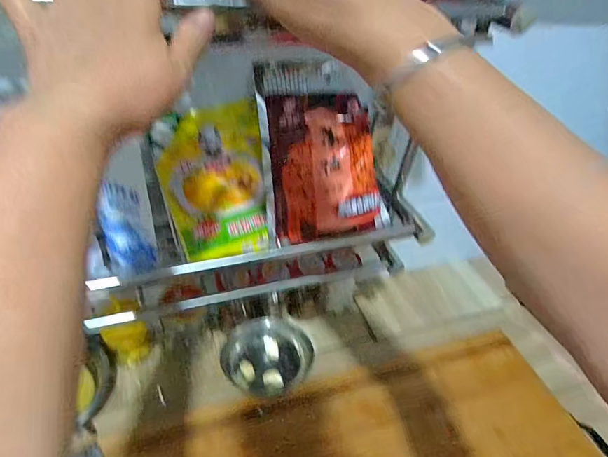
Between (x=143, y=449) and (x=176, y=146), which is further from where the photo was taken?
(x=143, y=449)

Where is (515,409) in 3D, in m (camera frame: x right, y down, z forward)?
(0.310, 0.266, 0.586)

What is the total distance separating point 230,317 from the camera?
646 millimetres

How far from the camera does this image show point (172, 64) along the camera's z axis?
223mm

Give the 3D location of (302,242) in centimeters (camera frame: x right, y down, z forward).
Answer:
(-0.2, 1.8, 49.1)

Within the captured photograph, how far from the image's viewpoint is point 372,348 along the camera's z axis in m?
0.690

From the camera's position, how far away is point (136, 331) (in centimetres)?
63.1

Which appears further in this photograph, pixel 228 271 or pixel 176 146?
pixel 228 271

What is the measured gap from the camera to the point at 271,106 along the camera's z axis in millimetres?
454

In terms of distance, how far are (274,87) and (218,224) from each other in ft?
0.551

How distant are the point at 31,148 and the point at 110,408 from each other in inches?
20.33

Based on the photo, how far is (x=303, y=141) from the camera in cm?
48.0

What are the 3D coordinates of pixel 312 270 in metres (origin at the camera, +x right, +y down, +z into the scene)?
(0.013, 0.070, 0.659)

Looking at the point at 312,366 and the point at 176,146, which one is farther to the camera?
the point at 312,366

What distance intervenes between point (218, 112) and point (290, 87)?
0.284 feet

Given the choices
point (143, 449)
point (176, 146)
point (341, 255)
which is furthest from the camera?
point (341, 255)

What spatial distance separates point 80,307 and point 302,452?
0.462 m

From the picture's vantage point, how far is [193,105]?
44.8cm

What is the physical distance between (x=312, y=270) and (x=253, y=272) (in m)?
0.097

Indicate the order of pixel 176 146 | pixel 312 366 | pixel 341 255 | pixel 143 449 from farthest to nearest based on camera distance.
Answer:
pixel 341 255 → pixel 312 366 → pixel 143 449 → pixel 176 146

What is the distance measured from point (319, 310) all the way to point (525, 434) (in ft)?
1.162

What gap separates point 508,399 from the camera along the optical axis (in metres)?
0.592

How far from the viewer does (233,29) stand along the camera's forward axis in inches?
12.62
